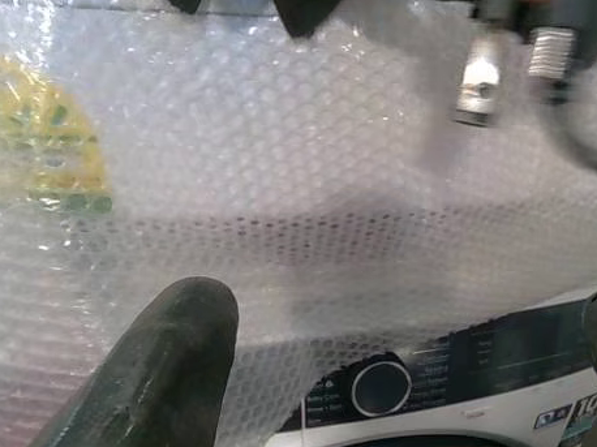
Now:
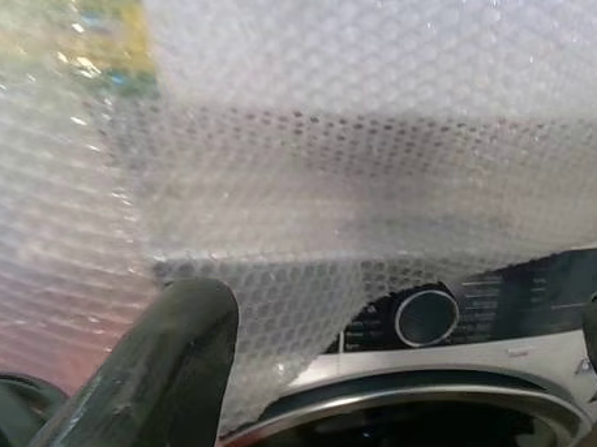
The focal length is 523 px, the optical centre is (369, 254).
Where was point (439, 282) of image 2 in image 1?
[389, 352]
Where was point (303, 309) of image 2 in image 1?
[261, 391]
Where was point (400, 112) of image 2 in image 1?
[330, 210]
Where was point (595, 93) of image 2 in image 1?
[495, 182]
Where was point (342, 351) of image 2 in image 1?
[304, 427]
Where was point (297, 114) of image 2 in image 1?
[239, 218]
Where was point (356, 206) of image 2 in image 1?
[300, 293]
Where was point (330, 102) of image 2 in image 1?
[267, 207]
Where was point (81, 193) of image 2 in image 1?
[45, 307]
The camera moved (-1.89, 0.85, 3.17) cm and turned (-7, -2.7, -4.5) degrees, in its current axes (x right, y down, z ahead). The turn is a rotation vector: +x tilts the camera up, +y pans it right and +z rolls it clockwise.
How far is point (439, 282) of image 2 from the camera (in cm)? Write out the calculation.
Same point in image 1: (389, 352)
Lens distortion: small
Without the rotation = (389, 352) rotated by (7, 2.7, 4.5) degrees = (408, 289)
Shift in x = 408 - 439 = -31 px
Pixels from centre = 408 - 369 = 39 px
Depth = (focal length × move right - pixels from centre × move ahead) / shift = (523 × (-1.89) - 39 × 3.17) / (-31) = (-988.47 - 123.63) / (-31) = -1112.1 / (-31) = 35.9 cm
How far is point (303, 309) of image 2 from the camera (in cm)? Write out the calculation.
Same point in image 1: (261, 391)
Lens distortion: small
Without the rotation = (261, 391) rotated by (7, 2.7, 4.5) degrees = (281, 316)
Shift in x = 281 - 303 = -22 px
Pixels from centre = 281 - 369 = -88 px
Depth = (focal length × move right - pixels from centre × move ahead) / shift = (523 × (-1.89) - (-88) × 3.17) / (-22) = (-988.47 - (-278.96)) / (-22) = -709.51 / (-22) = 32.3 cm
